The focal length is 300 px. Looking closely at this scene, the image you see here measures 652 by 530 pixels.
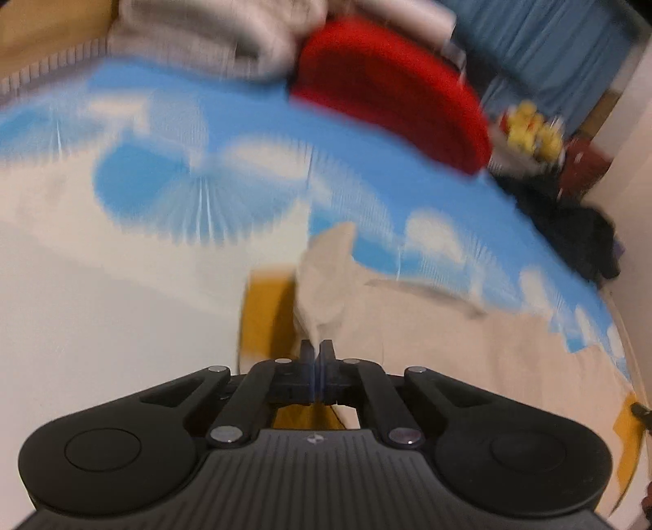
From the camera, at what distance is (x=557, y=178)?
38.80 inches

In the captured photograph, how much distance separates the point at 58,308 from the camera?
7.51 inches

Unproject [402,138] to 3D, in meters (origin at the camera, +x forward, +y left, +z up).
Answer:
(0.721, -0.220, 0.353)

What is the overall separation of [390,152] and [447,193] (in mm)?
171

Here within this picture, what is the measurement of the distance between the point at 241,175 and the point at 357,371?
0.37 m

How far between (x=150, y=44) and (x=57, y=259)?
713 millimetres

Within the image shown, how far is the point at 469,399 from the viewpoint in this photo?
2.93 inches

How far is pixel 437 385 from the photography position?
86 millimetres

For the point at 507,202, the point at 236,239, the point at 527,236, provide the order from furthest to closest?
the point at 507,202 → the point at 527,236 → the point at 236,239

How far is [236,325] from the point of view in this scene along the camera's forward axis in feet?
0.85

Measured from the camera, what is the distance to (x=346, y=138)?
643 millimetres

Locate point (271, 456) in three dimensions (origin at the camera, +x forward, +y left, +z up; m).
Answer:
(0.053, 0.010, -0.038)

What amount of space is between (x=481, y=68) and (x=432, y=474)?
1055 millimetres

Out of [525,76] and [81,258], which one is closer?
[81,258]

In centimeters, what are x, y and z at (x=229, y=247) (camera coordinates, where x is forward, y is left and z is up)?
(31.2, 9.4, 2.6)

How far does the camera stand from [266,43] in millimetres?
527

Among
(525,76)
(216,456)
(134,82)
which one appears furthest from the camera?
(525,76)

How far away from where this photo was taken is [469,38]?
0.63 m

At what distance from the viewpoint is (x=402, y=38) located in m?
0.60

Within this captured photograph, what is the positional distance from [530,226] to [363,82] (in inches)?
28.88

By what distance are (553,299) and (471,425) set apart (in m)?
0.75

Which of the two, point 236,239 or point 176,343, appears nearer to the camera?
point 176,343

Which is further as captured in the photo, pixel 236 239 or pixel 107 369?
pixel 236 239
